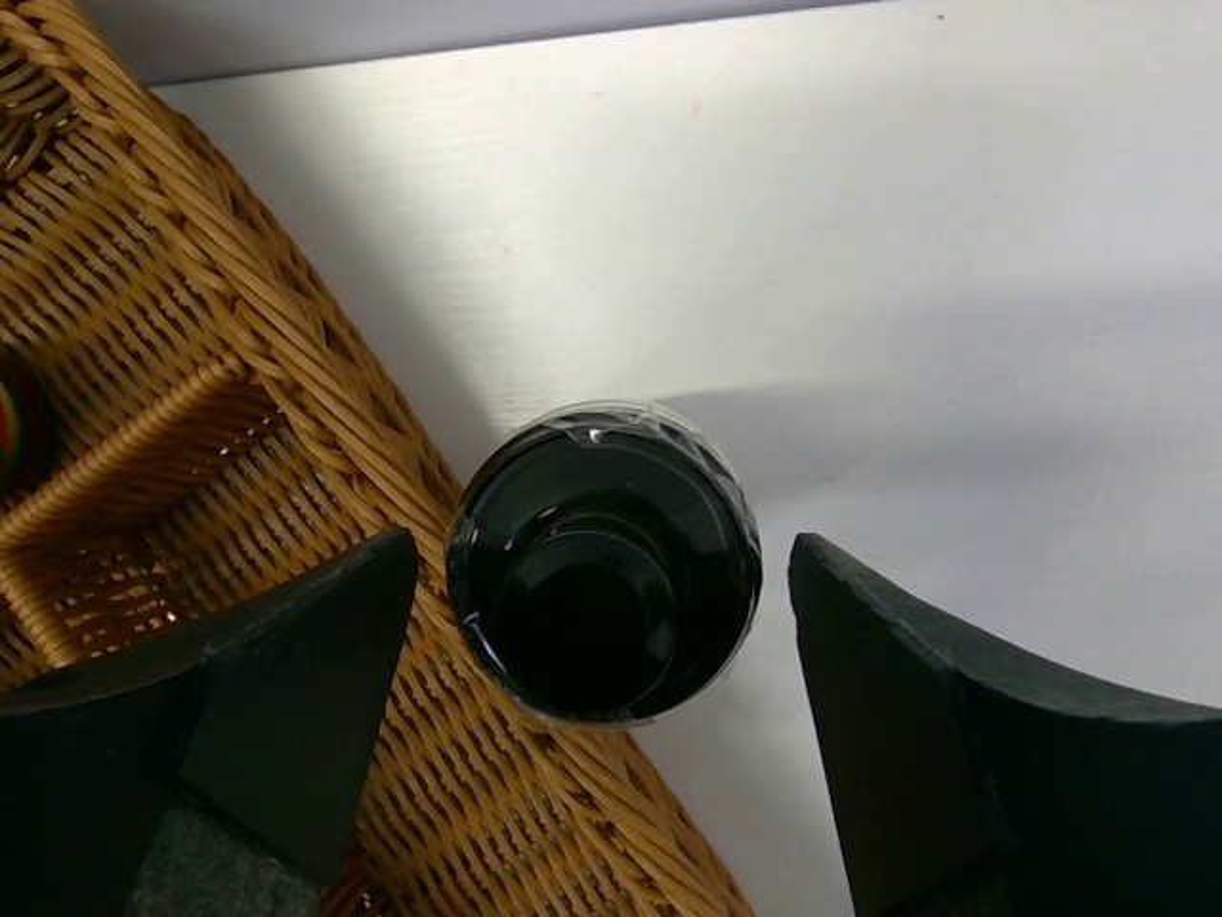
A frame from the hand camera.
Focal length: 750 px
required jaw opening for the black-capped bottle located at <606, 556> = 0.054 meters
measured depth of the black-capped bottle located at <606, 556> = 0.102 meters
